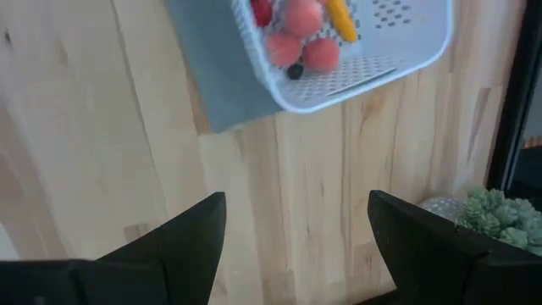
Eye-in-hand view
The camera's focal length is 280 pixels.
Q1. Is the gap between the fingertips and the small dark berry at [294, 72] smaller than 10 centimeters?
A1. No

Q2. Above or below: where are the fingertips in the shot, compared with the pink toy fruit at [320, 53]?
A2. Below

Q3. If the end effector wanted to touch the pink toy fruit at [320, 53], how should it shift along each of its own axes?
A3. Right 3.2 centimeters / up 5.3 centimeters / forward 16.3 centimeters

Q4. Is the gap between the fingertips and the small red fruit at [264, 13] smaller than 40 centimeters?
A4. Yes

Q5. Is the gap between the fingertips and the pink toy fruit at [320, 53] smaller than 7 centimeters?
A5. No

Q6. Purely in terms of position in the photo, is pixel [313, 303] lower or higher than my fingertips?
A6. Lower

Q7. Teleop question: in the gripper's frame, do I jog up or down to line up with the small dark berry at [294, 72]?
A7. Up

